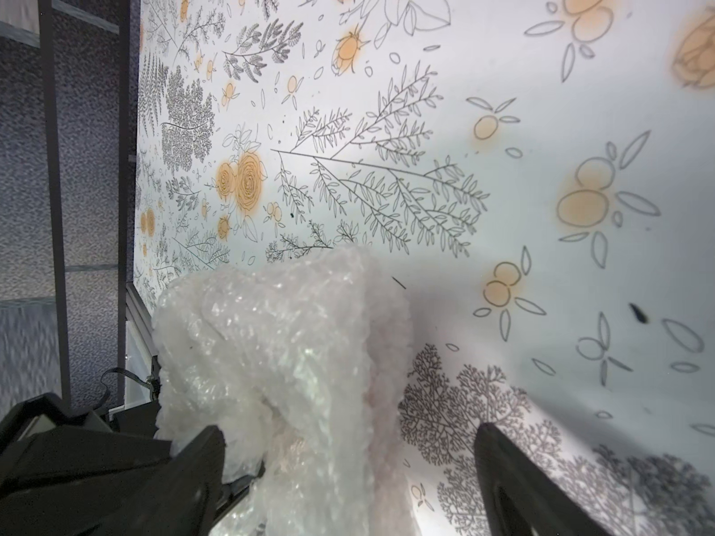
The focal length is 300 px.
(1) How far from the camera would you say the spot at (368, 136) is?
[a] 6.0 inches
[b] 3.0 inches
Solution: [a]
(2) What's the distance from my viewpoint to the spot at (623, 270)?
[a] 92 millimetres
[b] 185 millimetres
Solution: [a]
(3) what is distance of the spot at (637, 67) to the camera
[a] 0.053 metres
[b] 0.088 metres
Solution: [b]
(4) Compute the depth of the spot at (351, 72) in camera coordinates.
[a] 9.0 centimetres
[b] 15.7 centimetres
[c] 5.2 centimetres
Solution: [b]
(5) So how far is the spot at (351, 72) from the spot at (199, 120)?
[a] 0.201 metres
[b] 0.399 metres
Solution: [a]
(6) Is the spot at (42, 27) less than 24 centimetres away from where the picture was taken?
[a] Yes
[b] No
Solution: [b]
